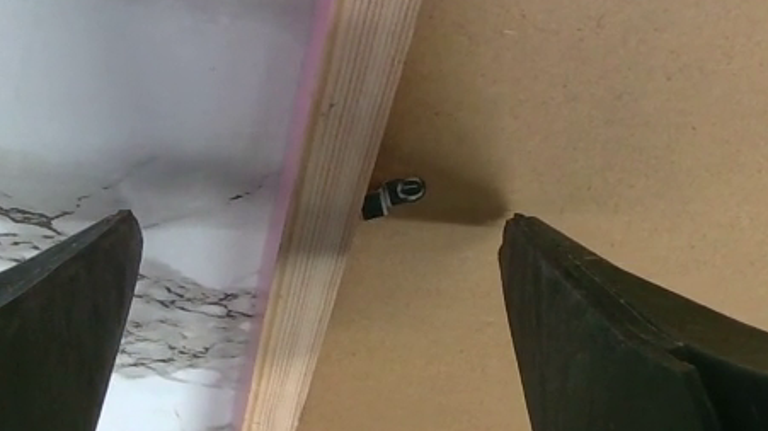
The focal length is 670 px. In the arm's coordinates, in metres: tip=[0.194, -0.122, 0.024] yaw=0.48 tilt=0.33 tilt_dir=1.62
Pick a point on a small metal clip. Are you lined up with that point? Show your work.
Small metal clip: at (397, 193)
Going straight down, the gripper lands at: (323, 232)
Error right in the image ≈ 0.018 m
Error up in the image ≈ 0.003 m
Image right, in the arm's axes = (cos(yaw), sin(yaw)) = (cos(0.48), sin(0.48)) = (0.887, 0.462)
Image up, in the arm's axes = (-sin(yaw), cos(yaw)) = (-0.462, 0.887)
Move = error right · image right + error up · image up = 0.018 · (0.887, 0.462) + 0.003 · (-0.462, 0.887) = (0.015, 0.011) m
Target = tip + move = (0.194, -0.122) + (0.015, 0.011) = (0.209, -0.111) m
Distance to move = √(0.015² + 0.011²) = 0.019 m
Lined up (within 0.02 m)? 0.019 < 0.02, so yes
